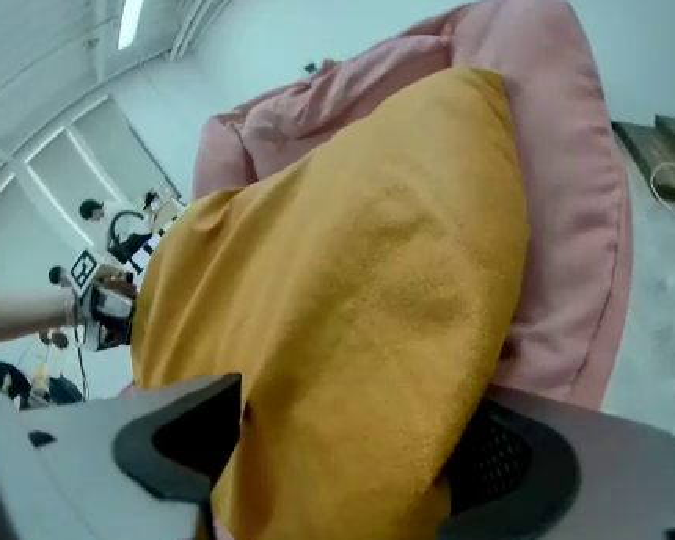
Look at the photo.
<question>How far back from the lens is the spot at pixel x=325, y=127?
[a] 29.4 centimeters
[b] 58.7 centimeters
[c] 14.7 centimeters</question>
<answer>a</answer>
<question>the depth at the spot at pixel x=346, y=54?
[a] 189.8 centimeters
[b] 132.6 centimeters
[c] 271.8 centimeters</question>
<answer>a</answer>
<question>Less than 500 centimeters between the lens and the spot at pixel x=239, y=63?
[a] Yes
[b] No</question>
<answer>a</answer>
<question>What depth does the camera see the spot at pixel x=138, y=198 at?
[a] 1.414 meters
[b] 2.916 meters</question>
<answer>b</answer>
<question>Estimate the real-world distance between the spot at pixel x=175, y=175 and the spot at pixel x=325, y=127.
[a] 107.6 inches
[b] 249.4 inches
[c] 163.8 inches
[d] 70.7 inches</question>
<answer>c</answer>
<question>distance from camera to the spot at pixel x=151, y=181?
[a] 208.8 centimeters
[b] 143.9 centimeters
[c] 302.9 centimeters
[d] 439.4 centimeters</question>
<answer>c</answer>
